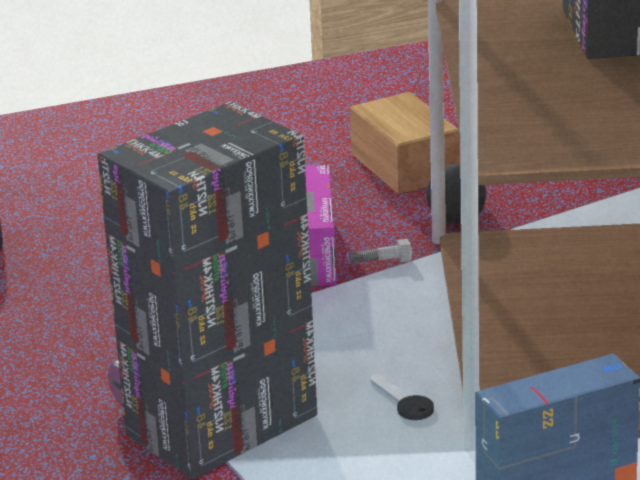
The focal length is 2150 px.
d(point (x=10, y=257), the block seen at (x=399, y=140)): 0.3 m
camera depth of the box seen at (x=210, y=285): 1.1 m
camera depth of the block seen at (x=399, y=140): 1.4 m
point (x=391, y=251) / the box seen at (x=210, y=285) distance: 0.3 m
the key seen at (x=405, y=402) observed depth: 1.2 m
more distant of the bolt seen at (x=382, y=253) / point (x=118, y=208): The bolt seen at (x=382, y=253)
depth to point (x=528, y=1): 1.3 m
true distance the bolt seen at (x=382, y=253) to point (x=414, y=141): 0.1 m
